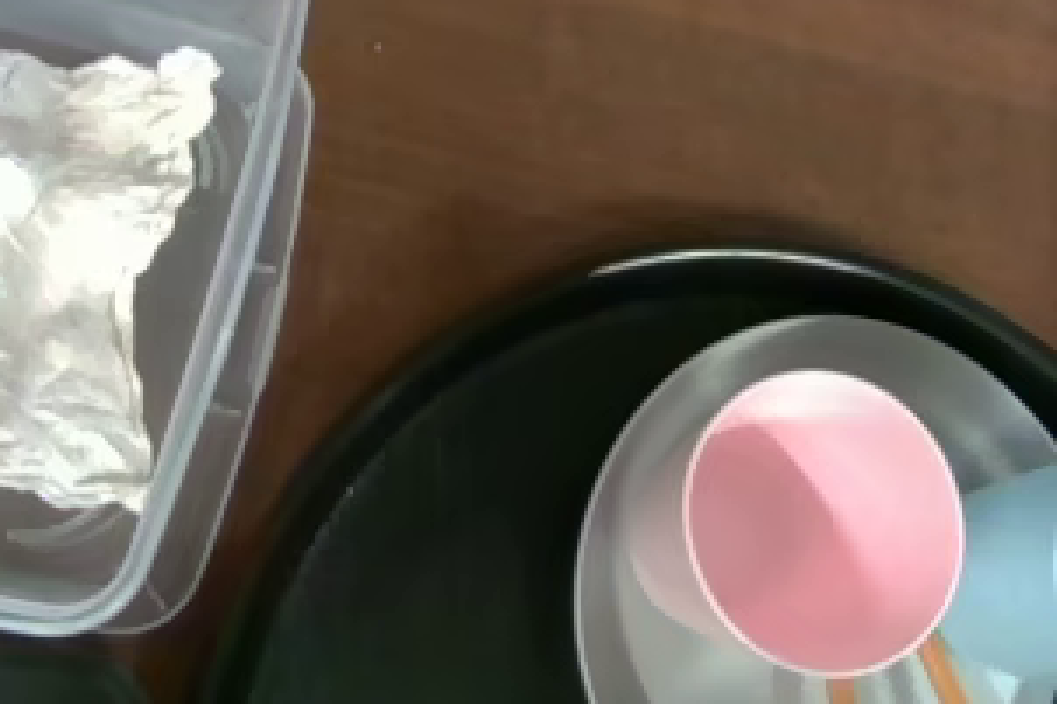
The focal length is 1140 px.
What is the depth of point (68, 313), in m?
0.32
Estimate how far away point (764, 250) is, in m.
0.38
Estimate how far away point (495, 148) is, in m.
0.39
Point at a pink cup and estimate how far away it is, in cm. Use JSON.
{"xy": [796, 509], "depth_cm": 30.3}
